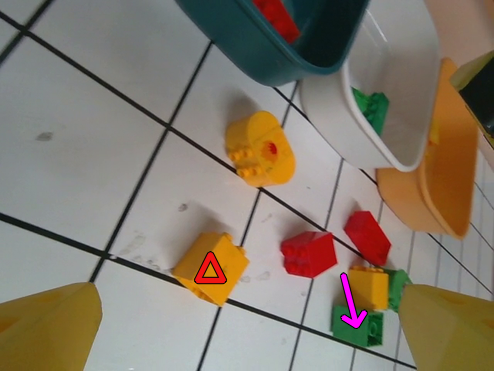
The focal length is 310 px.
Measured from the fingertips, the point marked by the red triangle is 11.5cm away.
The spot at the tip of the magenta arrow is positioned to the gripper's right.
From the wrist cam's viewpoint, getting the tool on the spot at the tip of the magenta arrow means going down.
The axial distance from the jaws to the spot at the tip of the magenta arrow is 14.0cm.
